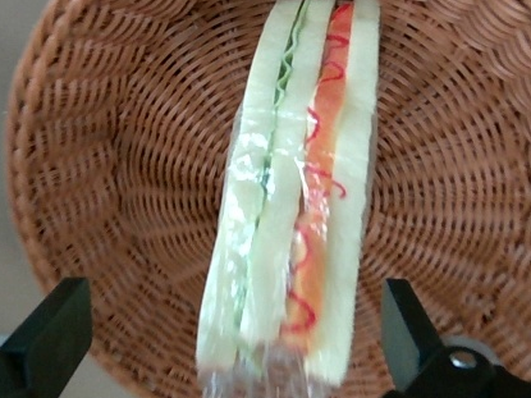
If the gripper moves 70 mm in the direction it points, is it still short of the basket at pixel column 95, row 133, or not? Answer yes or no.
Yes
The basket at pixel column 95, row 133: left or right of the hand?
Left
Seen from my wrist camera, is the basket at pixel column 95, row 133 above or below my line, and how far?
31 mm up
